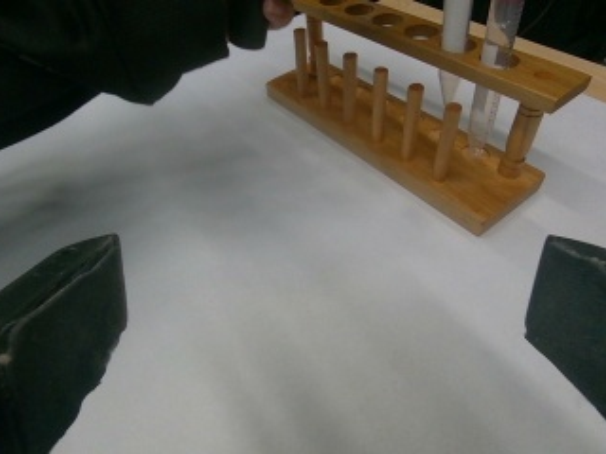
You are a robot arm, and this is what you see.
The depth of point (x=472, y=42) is 27 centimetres.
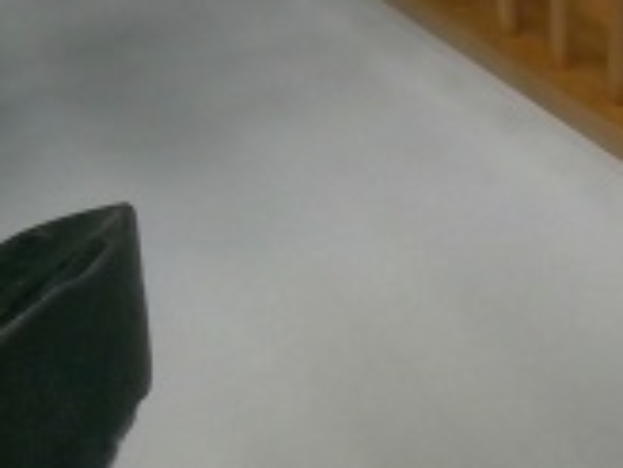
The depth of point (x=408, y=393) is 24 centimetres.
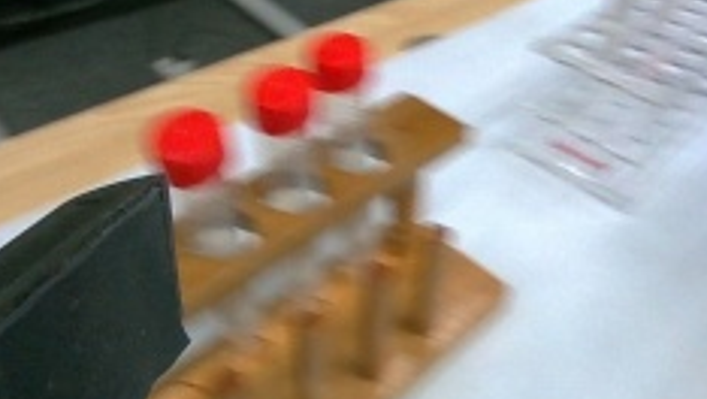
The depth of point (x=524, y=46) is 48 centimetres.
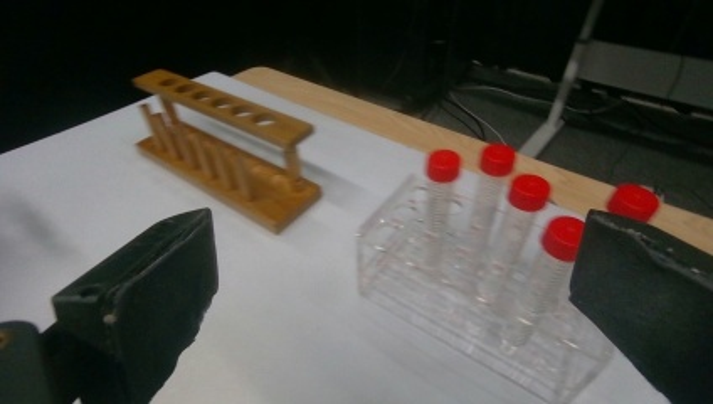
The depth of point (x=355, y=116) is 55 centimetres.
